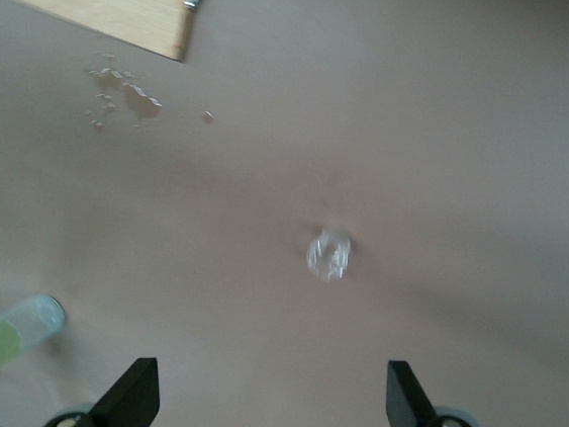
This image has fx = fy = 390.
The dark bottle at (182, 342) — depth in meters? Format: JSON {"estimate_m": null}
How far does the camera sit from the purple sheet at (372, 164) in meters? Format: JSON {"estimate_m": null}
Give a pixel on a wooden cutting board, and its distance along the optical axis in meters. Format: JSON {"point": [108, 8], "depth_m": 0.50}
